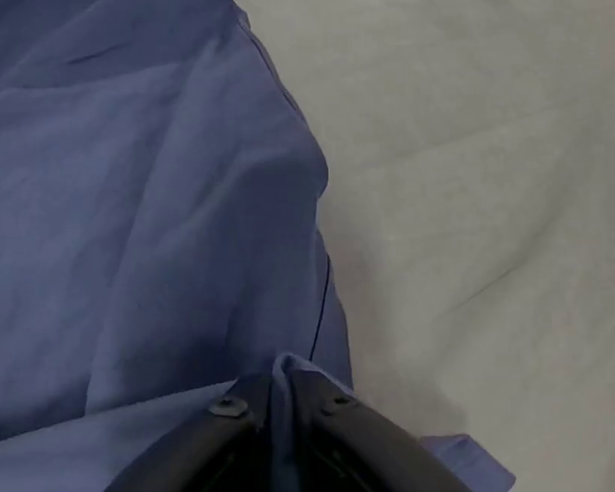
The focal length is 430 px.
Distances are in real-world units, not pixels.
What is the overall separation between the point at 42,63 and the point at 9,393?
160 millimetres

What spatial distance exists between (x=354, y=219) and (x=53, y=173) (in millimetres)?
130

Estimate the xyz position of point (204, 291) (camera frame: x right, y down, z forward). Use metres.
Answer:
(-0.034, 0.015, 0.140)

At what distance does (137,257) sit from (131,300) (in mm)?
15

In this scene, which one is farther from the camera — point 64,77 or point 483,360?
point 64,77

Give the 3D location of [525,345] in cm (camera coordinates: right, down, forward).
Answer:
(9.0, 4.3, 16.1)

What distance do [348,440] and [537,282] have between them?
0.441 feet

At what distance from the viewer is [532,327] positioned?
6.46 inches

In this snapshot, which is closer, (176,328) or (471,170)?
(176,328)

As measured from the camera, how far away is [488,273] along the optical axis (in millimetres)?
172

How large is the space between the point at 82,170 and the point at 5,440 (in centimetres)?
11.2

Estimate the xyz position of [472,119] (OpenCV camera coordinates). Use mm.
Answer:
(87, -64, 205)

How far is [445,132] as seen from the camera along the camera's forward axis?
7.83 inches

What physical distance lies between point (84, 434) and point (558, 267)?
0.200m

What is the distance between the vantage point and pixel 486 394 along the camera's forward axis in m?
0.152

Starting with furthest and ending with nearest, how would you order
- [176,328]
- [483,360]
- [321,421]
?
[483,360] > [176,328] > [321,421]

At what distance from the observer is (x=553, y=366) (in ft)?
0.518

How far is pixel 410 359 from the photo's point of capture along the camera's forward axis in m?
0.155

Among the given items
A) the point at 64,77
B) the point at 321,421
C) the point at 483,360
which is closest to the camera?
the point at 321,421

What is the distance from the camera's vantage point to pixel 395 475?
67mm

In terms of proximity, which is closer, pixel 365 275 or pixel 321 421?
pixel 321 421

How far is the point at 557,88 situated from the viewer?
223mm

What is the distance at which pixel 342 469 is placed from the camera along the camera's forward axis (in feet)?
0.246
